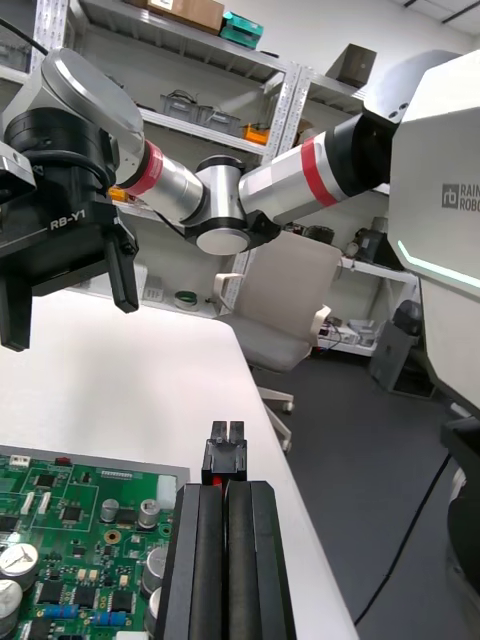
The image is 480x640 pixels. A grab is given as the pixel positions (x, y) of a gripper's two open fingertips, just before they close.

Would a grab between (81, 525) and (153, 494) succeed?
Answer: Yes

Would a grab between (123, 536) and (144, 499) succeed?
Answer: Yes

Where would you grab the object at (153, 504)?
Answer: [[81, 506], [176, 527]]

